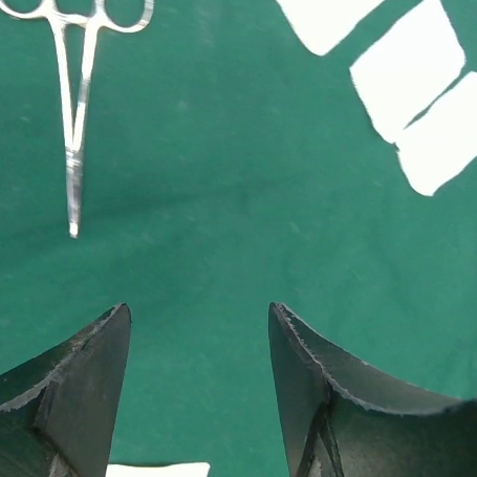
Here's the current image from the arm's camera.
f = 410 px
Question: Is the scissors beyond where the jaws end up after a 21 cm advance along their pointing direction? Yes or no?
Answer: No

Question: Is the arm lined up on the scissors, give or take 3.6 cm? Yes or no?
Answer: No

